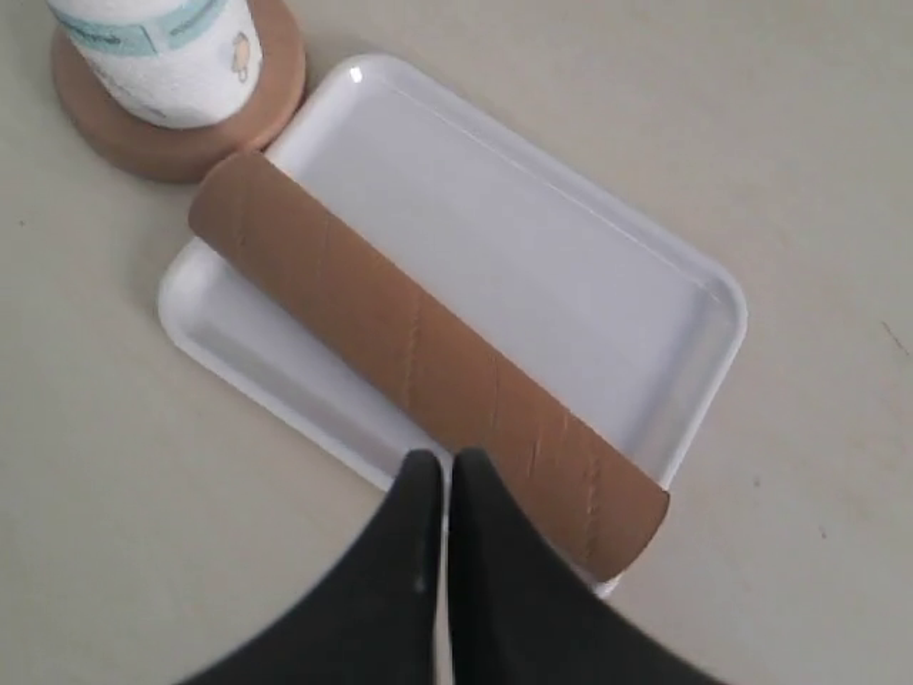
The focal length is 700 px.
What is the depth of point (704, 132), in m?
0.426
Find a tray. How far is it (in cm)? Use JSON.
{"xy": [609, 310], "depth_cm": 38.3}
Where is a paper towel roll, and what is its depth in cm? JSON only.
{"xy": [179, 63], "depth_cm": 30.5}
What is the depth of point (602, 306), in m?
0.384
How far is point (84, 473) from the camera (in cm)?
32.9
